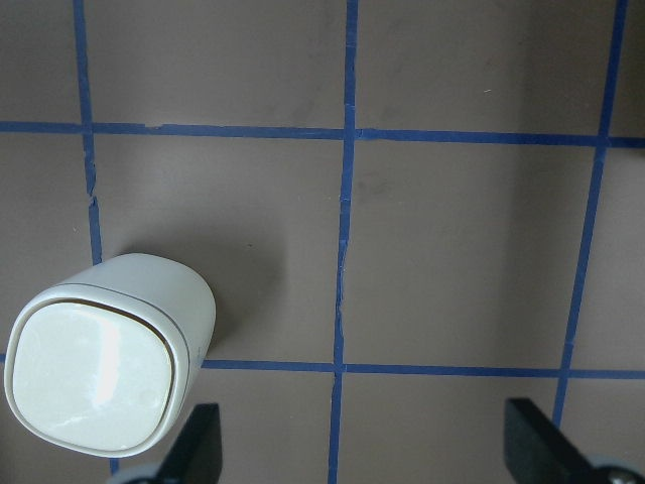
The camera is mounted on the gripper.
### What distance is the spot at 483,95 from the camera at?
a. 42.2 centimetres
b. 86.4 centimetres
a.

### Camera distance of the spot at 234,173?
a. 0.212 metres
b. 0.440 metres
b.

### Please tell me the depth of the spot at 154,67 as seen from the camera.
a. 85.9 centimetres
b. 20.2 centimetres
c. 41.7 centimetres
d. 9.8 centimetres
c.

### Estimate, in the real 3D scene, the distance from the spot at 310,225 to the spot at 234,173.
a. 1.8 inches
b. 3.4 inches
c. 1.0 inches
b.

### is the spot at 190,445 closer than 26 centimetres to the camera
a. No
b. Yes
b.

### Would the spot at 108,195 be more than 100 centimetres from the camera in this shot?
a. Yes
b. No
b.

